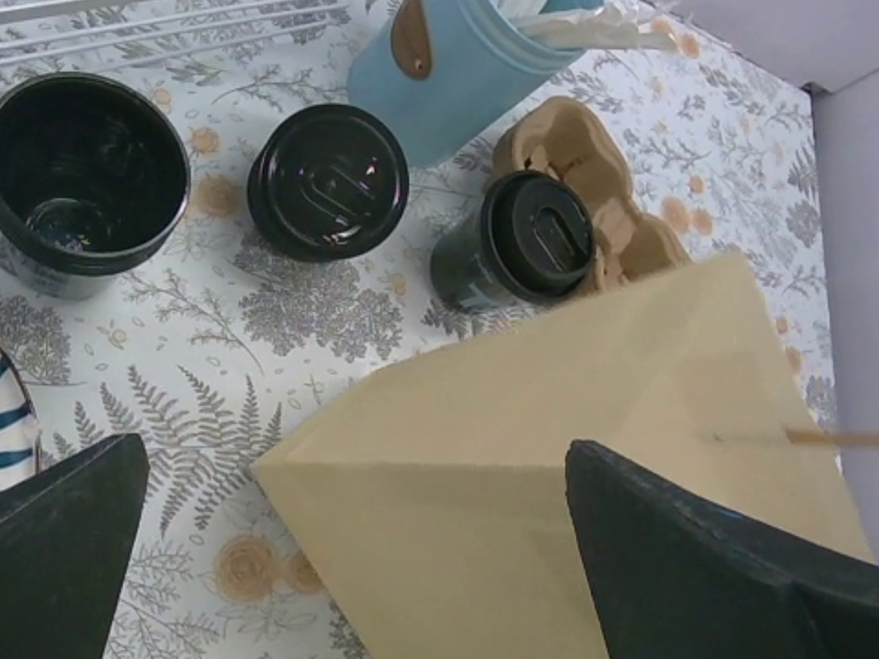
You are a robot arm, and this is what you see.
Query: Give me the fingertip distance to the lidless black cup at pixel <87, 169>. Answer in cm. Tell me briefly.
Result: 29.5cm in a straight line.
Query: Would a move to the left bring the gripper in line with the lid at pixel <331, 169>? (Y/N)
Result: Y
